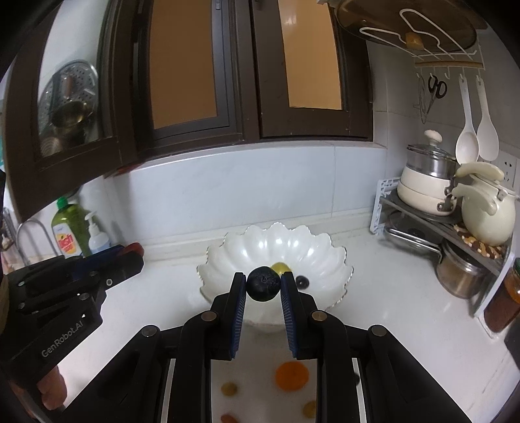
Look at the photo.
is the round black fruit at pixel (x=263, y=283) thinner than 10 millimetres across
No.
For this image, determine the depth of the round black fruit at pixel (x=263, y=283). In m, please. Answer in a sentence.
The distance between the lens and the round black fruit at pixel (x=263, y=283) is 0.116 metres.
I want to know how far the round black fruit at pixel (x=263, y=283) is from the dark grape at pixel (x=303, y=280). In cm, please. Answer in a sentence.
The actual distance between the round black fruit at pixel (x=263, y=283) and the dark grape at pixel (x=303, y=280) is close to 27.0 centimetres.
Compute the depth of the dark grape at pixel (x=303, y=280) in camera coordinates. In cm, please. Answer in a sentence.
The range from the camera to the dark grape at pixel (x=303, y=280) is 36.5 centimetres.
